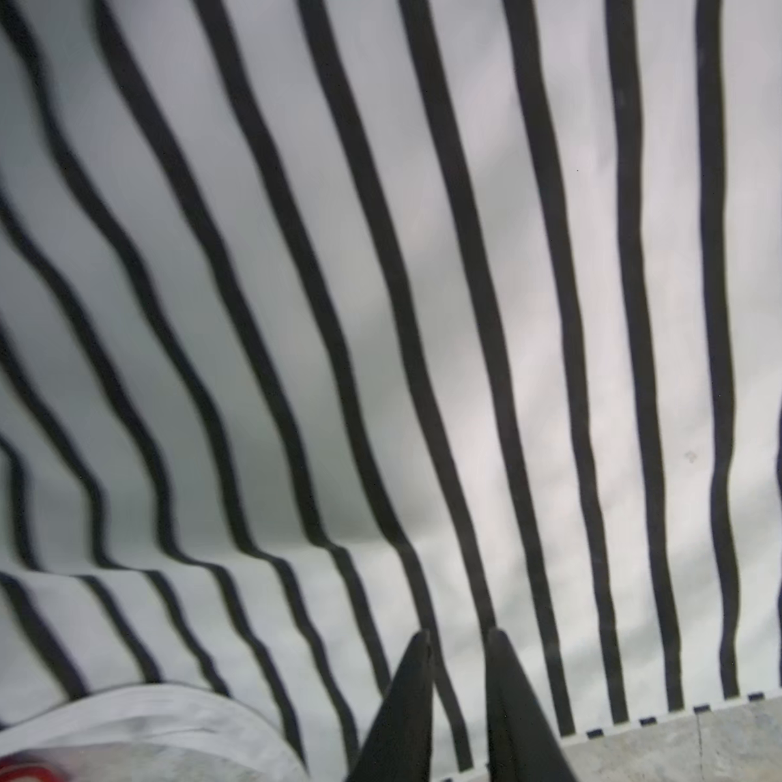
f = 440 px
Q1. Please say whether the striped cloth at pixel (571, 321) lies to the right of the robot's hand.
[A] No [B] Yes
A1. B

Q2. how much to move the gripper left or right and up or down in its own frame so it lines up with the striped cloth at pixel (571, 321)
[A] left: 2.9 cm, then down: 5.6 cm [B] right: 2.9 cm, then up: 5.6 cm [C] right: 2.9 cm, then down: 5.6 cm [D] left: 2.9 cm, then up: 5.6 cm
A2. B

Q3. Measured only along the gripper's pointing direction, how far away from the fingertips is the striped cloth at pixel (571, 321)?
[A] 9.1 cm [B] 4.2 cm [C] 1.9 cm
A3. B

